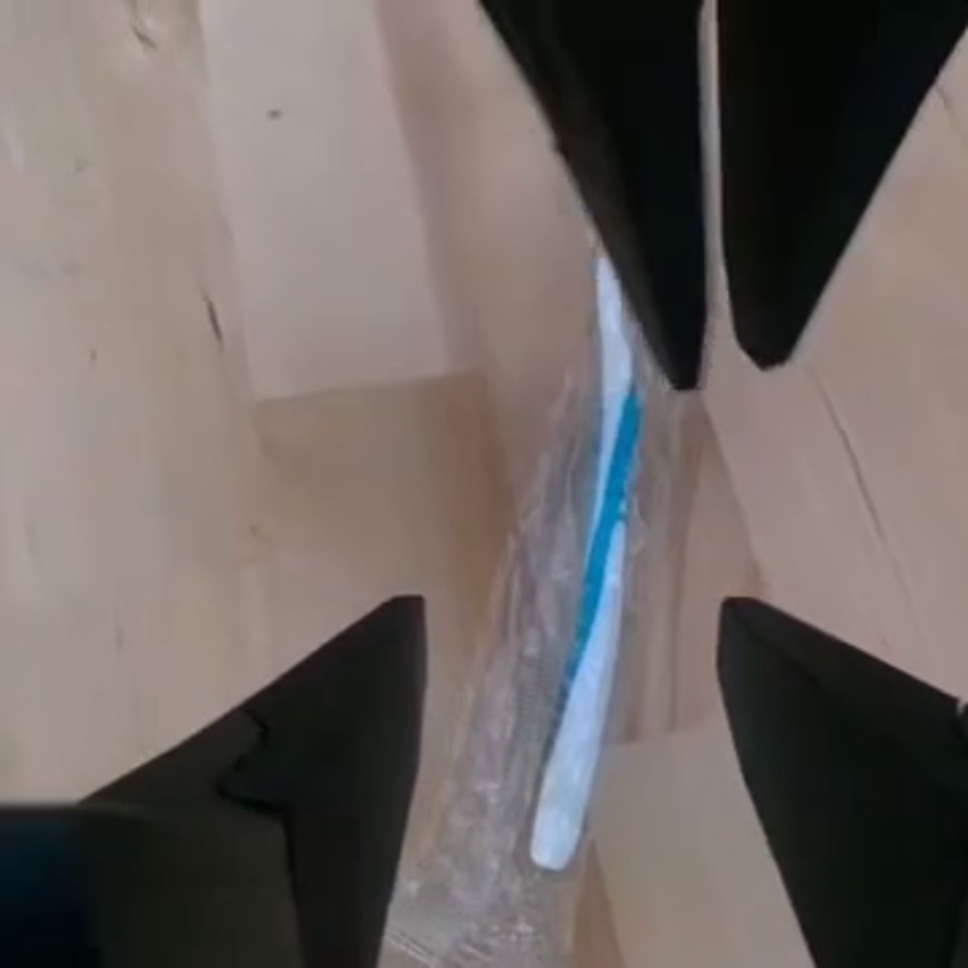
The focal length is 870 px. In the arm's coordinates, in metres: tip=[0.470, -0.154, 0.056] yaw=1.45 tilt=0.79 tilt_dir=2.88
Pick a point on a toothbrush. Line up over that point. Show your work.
Toothbrush: pixel (566, 781)
Going straight down, the gripper lands at: (517, 718)
Gap right in the picture ≈ 0.008 m
Gap up in the picture ≈ -0.011 m
Picture right, in the arm's axes = (cos(yaw), sin(yaw)) = (cos(1.45), sin(1.45)) = (0.121, 0.993)
Picture up, in the arm's axes = (-sin(yaw), cos(yaw)) = (-0.993, 0.121)
Move = gap right * picture right + gap up * picture up = 0.008 * (0.121, 0.993) + (-0.011) * (-0.993, 0.121) = (0.012, 0.007) m
New position = tip + move = (0.470, -0.154) + (0.012, 0.007) = (0.482, -0.147) m
Length of the move = sqrt(0.012^2 + 0.007^2) = 0.014 m
Lined up to begin with (within 0.02 m)? 0.014 < 0.02, so yes
